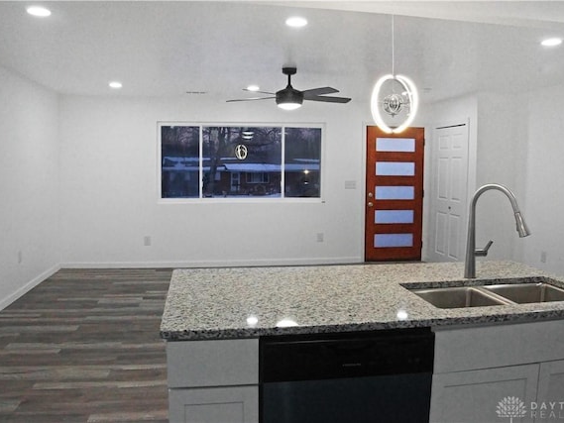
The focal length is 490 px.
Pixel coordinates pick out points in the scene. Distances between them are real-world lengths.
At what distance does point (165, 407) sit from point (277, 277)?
3.77 feet

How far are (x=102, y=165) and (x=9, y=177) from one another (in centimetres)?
171

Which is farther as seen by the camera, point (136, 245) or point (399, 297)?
point (136, 245)

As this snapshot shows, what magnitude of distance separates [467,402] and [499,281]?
2.39ft

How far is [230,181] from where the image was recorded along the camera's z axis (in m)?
6.86

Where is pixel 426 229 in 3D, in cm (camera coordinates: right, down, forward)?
(210, 26, 712)

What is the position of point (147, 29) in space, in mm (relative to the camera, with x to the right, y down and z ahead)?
(-904, -1224, 3329)

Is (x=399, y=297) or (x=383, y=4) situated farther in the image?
(x=383, y=4)

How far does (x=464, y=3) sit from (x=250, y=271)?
185 centimetres

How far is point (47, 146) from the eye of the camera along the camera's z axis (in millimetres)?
5883

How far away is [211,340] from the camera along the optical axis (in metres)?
1.61

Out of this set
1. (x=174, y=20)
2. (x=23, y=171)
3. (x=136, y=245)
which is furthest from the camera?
(x=136, y=245)

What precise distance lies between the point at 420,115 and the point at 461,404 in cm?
567

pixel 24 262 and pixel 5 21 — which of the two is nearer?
pixel 5 21

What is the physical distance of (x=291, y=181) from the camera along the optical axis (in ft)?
22.8

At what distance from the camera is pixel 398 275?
7.75ft

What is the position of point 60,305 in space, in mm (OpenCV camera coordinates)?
(-2151, 917, 4842)

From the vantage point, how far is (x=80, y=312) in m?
4.63

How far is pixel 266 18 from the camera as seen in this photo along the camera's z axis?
303 cm

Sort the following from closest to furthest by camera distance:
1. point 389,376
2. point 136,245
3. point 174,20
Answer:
point 389,376
point 174,20
point 136,245

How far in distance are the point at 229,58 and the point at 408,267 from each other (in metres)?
2.48

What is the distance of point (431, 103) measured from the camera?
6.89m

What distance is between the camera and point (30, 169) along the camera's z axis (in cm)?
534
